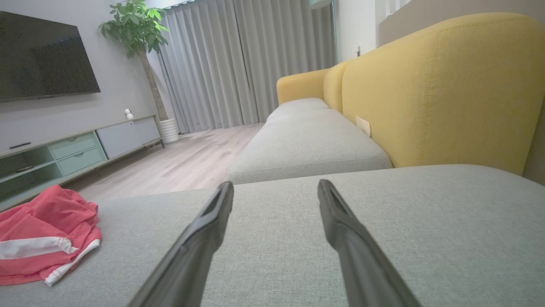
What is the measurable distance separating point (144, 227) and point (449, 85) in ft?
2.376

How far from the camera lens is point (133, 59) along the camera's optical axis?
10.250ft

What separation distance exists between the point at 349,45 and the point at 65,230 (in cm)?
286.2

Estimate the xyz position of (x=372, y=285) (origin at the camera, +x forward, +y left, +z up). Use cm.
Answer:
(6.0, -2.9, -3.3)

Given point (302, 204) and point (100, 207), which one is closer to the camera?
point (302, 204)

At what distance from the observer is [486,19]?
44.2 cm

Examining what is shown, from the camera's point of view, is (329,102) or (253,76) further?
(253,76)

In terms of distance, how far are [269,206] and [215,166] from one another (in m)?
1.603

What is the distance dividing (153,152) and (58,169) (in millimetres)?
1192

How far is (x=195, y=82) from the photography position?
3.777 meters

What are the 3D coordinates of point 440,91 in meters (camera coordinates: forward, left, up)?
(0.488, -0.403, 0.190)

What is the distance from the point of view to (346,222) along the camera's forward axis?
7.9 cm

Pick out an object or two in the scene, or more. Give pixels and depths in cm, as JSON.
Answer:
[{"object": "garment", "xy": [42, 230], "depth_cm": 30.8}, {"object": "yellow backrest", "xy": [446, 85], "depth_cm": 47.9}]

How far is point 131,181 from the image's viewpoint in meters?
1.889

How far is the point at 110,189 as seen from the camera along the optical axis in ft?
5.796

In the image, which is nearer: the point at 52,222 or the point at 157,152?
the point at 52,222

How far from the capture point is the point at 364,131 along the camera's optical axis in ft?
3.206

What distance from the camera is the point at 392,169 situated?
0.469m
